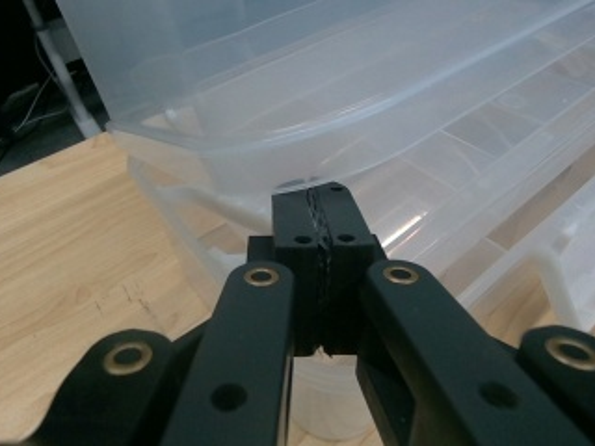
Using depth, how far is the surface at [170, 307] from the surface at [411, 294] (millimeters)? 229 millimetres
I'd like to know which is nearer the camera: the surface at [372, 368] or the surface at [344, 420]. the surface at [372, 368]
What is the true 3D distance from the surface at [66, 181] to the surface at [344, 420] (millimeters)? 317 millimetres
